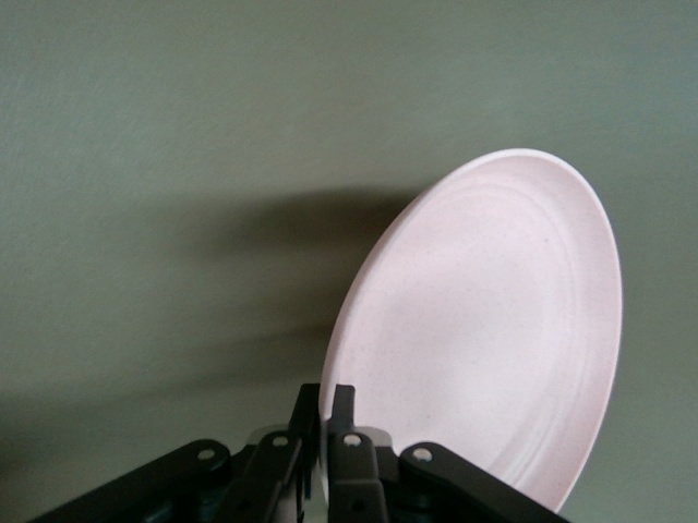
(1) Could you estimate how far the pink plate at pixel (490, 328) is from the camera?
A. 94 mm
B. 64 mm
C. 200 mm
D. 137 mm
Solution: C
(2) For the point at (633, 352) and the point at (64, 464), how much farther from the camera is the first?
A. 50 mm
B. 23 mm
C. 106 mm
D. 227 mm
Solution: C
(3) Estimate the real-world distance between the point at (161, 382) and the point at (64, 464).
A. 61 mm
B. 96 mm
C. 152 mm
Solution: A
(4) What's the camera depth reading for the point at (333, 413)?
A. 208 mm
B. 136 mm
Solution: B
(5) The point at (430, 207) or the point at (161, 382): which one is nearer the camera?
A. the point at (161, 382)
B. the point at (430, 207)
Solution: B
(6) So how far away from us is the point at (392, 146) in this picture?
A. 502 mm
B. 229 mm
Solution: B
(7) Camera distance of the point at (580, 434)?
A. 449 mm
B. 108 mm
C. 53 mm
D. 221 mm
Solution: D
